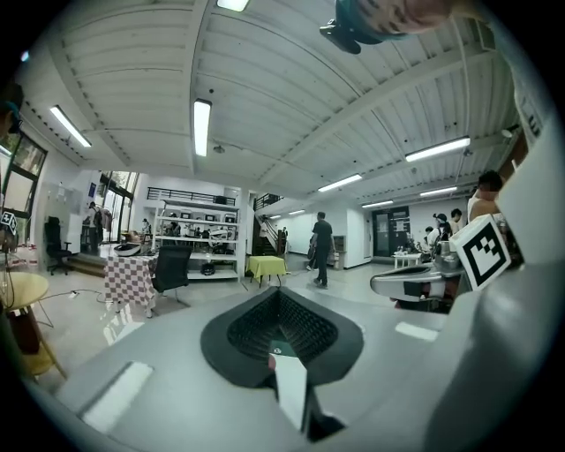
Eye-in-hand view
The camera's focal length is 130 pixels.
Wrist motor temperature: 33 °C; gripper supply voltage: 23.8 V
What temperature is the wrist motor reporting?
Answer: The wrist motor is reporting 33 °C.
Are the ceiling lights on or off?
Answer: They are on.
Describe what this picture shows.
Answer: A wide-angle view of a bright, white indoor workspace with people, tables, chairs and shelves, seen past gripper parts in the foreground.
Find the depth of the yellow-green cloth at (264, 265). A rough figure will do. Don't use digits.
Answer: Two hundred seventy-four centimetres
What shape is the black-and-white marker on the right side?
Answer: The marker is square.
